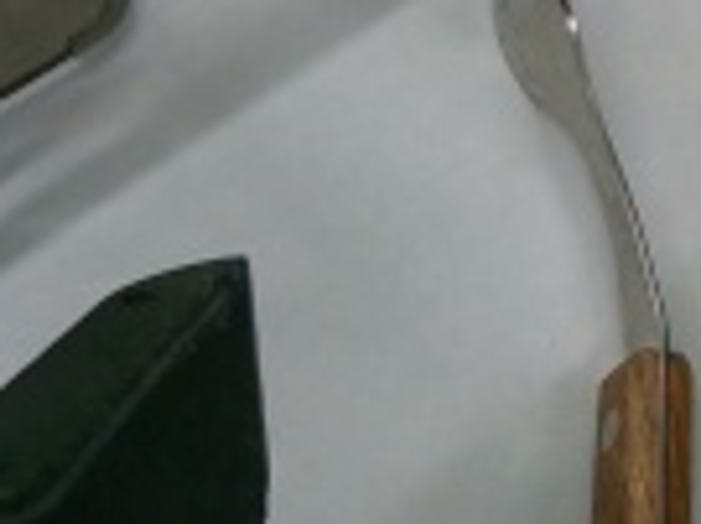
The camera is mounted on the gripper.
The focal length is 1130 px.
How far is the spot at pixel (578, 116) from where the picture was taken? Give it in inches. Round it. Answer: 7 inches
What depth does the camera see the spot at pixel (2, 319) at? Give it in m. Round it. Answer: 0.18 meters
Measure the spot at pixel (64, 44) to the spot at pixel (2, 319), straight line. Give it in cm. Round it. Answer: 4 centimeters
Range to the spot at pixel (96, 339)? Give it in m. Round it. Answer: 0.09 meters
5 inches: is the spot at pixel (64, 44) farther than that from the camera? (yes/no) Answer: yes
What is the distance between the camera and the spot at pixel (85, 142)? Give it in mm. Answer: 189 millimeters
